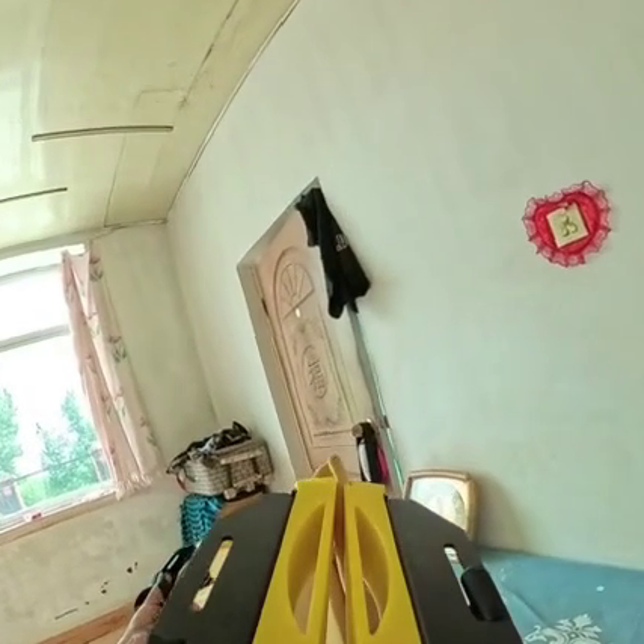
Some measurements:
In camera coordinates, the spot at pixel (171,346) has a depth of 3.85 m.
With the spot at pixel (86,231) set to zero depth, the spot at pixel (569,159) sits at -2.52 m.
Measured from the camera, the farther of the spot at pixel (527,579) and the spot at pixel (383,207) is the spot at pixel (383,207).
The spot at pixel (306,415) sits 2.77 m from the camera.
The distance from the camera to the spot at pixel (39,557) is 2.61 m.
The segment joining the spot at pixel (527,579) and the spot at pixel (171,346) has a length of 3.49 m.
